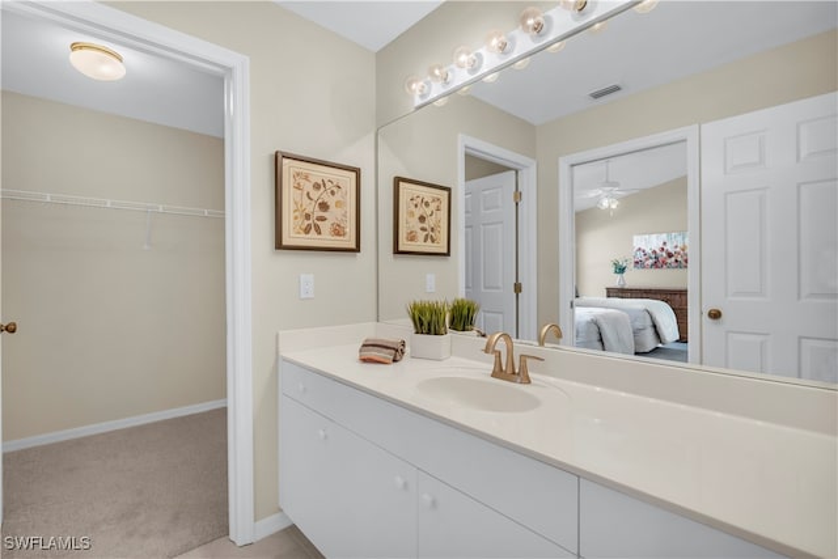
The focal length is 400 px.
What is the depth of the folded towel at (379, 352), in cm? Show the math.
Edges: (358, 350), (405, 353)
True size ≈ 18.8 cm
Size in the image = sqrt((405 - 358)^2 + (353 - 350)^2) = 47 px
Distance from the camera = focal length * true size / size in the image = 400 * 18.8 / 47 = 160.0 cm
